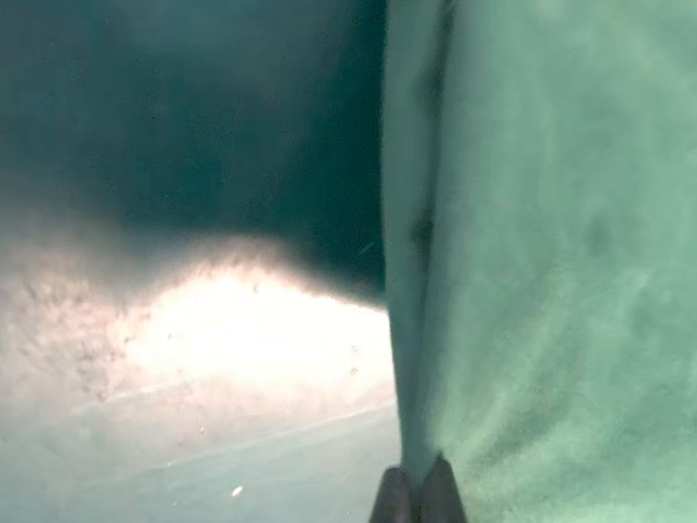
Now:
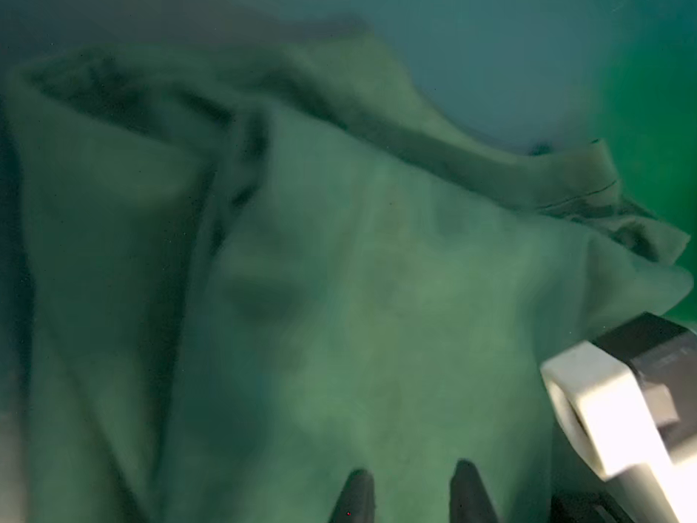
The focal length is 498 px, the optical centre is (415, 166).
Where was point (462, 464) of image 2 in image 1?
moved
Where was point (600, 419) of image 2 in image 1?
moved
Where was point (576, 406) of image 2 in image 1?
moved
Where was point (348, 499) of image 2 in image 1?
on the gripper
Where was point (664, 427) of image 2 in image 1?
moved
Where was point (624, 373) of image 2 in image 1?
moved
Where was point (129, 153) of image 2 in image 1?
out of view
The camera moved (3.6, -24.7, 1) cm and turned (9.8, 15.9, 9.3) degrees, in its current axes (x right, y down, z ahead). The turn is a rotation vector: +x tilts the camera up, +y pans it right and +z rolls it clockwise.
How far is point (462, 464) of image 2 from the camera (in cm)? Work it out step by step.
In image 1: it moved, so can't triangulate
Estimated depth ≈ 9.0 cm
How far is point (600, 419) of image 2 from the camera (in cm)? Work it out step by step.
In image 1: it moved, so can't triangulate
Estimated depth ≈ 14.7 cm
